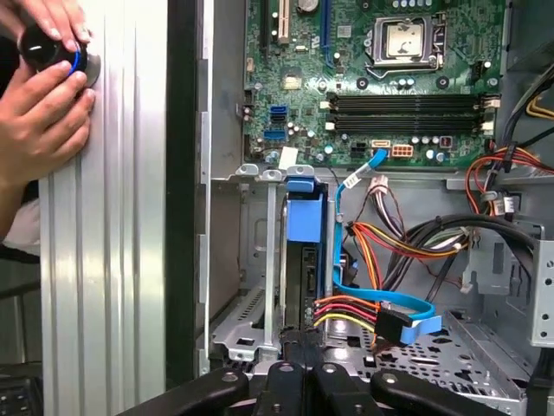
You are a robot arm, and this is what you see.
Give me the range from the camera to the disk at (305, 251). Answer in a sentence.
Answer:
Judging by eye, the disk at (305, 251) is 0.223 metres from the camera.
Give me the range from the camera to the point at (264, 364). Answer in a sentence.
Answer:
Judging by eye, the point at (264, 364) is 0.228 metres from the camera.
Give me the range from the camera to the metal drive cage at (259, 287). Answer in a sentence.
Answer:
Judging by eye, the metal drive cage at (259, 287) is 0.378 metres from the camera.
